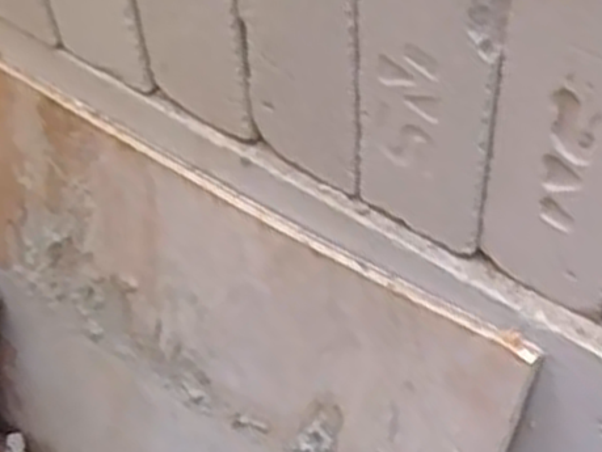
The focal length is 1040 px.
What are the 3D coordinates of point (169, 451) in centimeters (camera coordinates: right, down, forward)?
(-10.2, 17.6, 81.1)

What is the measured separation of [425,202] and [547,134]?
0.100 m

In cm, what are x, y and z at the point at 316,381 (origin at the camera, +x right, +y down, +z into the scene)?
(1.0, 9.8, 65.0)

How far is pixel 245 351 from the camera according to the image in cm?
69.2

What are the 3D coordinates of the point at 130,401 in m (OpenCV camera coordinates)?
(-0.132, 0.137, 0.814)

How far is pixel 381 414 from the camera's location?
0.631 metres

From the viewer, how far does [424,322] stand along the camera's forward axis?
22.56 inches

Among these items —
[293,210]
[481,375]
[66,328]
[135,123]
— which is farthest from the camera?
[66,328]

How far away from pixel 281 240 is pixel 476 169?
159mm

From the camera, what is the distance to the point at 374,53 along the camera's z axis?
1.620 ft

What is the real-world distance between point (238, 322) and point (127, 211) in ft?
0.352

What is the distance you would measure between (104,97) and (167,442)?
0.922 ft

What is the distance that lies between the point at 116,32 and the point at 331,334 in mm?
215

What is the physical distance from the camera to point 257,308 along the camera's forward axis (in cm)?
66.0

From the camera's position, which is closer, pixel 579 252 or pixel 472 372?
pixel 579 252

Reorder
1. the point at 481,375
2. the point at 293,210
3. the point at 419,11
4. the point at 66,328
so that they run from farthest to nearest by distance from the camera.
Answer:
the point at 66,328 → the point at 293,210 → the point at 481,375 → the point at 419,11

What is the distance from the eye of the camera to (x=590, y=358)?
51.7 centimetres

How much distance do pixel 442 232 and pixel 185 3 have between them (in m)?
0.179

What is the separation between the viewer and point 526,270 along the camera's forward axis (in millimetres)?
524

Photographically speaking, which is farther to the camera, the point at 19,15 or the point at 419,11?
the point at 19,15

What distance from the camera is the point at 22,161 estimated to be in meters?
0.748

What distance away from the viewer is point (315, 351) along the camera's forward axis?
635 millimetres

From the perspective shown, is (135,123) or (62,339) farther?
(62,339)
